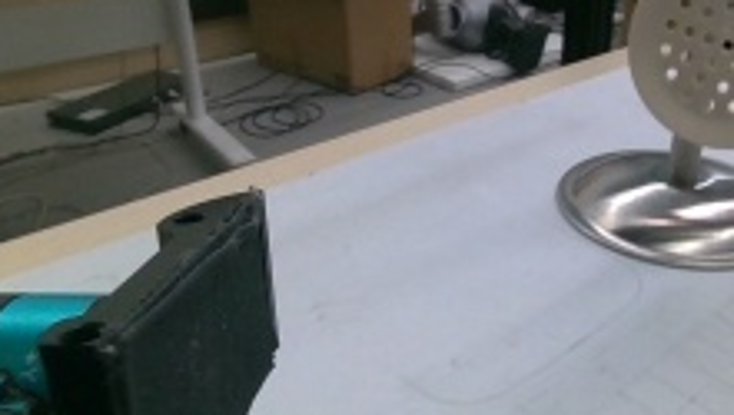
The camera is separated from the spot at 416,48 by 2658 millimetres.
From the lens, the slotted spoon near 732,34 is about 361 millimetres away.
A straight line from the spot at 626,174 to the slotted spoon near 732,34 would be 117 millimetres long.
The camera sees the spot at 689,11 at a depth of 367 millimetres.
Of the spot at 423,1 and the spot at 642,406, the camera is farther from the spot at 423,1.
